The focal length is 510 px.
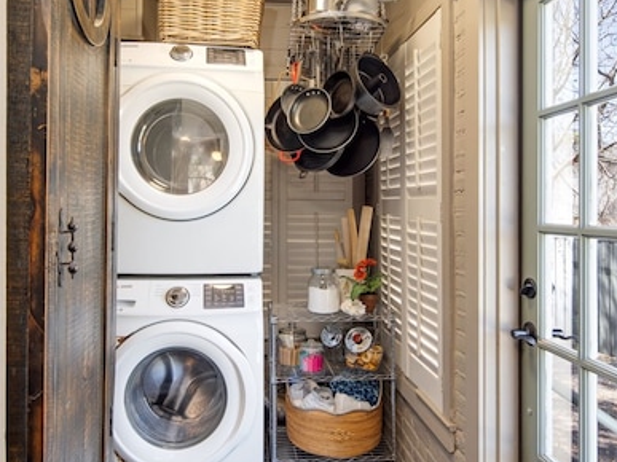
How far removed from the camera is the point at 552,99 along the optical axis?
147 centimetres

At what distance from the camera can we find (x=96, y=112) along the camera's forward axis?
108 cm

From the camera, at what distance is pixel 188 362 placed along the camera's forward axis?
6.69ft

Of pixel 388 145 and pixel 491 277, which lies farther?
pixel 388 145

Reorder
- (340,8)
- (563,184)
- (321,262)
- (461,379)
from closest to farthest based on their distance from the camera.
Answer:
(563,184) < (461,379) < (340,8) < (321,262)

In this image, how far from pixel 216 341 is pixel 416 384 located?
0.85 m

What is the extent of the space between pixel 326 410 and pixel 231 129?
1300 millimetres

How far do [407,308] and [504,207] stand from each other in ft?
2.57

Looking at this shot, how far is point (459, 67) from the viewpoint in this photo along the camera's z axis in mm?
1761

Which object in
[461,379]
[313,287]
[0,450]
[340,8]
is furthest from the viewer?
[313,287]

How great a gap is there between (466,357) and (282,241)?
4.89ft

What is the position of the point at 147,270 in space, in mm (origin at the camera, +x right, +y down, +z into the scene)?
(-643, 157, 2001)

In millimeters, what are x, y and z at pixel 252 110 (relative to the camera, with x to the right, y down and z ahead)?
(-227, -474, 2075)

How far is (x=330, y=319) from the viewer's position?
2.43m

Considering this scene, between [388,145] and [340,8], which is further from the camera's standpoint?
[388,145]

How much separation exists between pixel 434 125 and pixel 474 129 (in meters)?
0.34

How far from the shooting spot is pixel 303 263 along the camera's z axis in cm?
296

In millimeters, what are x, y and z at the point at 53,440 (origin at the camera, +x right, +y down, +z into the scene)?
(-407, 334, 771)

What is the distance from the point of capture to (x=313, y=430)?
2.29 m

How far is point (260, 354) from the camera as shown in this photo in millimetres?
2006

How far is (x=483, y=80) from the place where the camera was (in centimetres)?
159

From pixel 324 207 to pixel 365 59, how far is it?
0.94 m

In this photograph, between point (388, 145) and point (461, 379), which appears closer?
point (461, 379)
